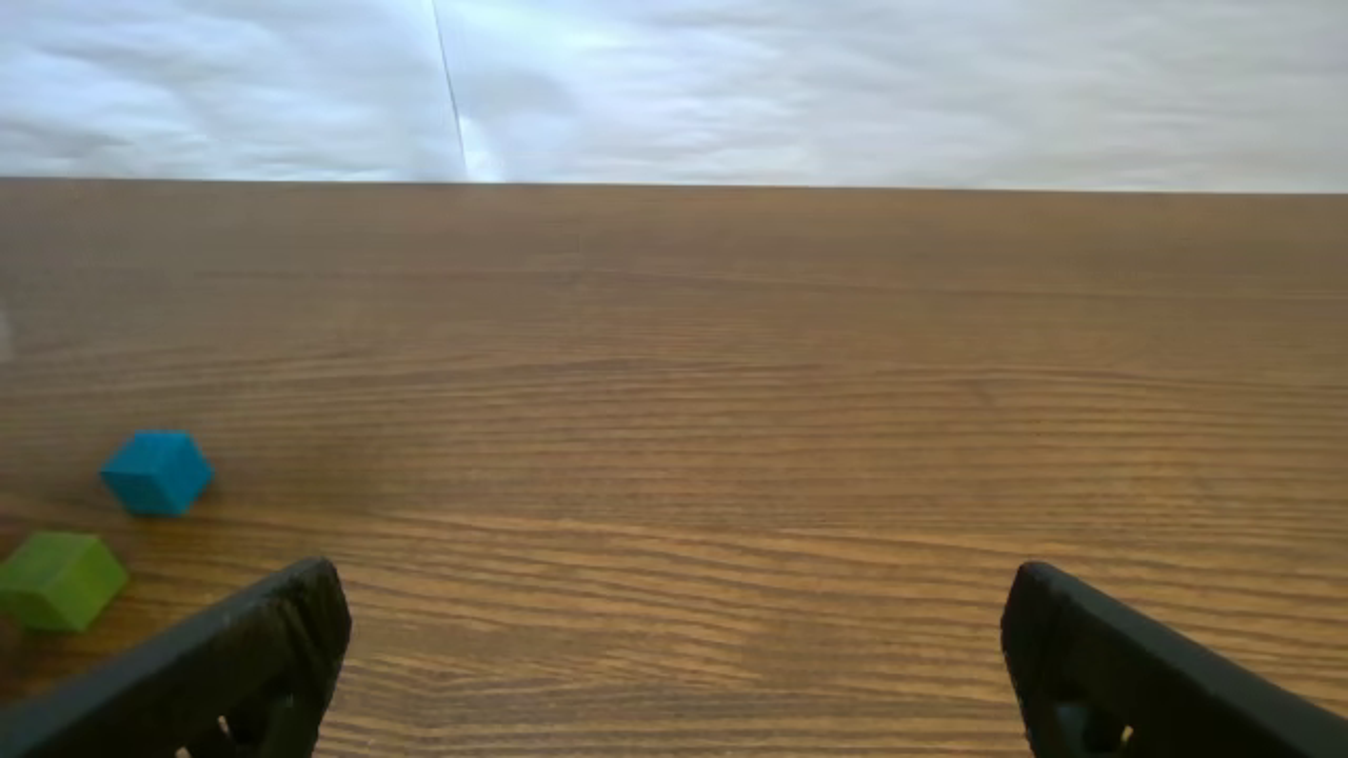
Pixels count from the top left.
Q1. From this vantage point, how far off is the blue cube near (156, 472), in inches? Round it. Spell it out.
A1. Twelve inches

